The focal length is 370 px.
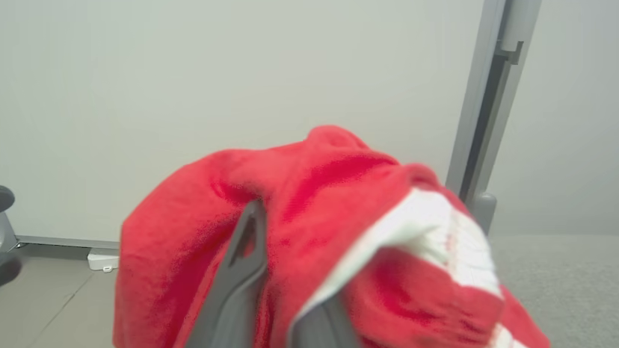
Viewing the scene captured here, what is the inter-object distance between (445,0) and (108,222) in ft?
2.558

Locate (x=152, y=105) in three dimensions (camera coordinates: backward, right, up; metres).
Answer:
(-0.654, -0.288, 0.126)

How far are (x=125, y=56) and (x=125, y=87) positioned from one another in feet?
0.184

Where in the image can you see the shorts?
(323, 225)

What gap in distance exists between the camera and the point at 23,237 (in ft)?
2.688

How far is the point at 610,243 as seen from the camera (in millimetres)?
394

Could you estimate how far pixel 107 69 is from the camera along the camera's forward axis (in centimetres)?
62.7

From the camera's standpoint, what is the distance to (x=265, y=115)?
0.655 m

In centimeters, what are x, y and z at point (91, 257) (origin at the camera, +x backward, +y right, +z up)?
(-83.0, -52.7, -20.1)

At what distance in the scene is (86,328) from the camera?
0.679m

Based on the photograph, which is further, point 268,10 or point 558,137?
point 558,137

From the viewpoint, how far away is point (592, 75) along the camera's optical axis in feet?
1.966

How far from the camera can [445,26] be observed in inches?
22.83

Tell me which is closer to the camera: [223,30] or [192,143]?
[223,30]

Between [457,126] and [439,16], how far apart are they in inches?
7.15

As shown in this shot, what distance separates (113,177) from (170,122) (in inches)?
7.50

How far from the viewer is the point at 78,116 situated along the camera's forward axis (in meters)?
0.670
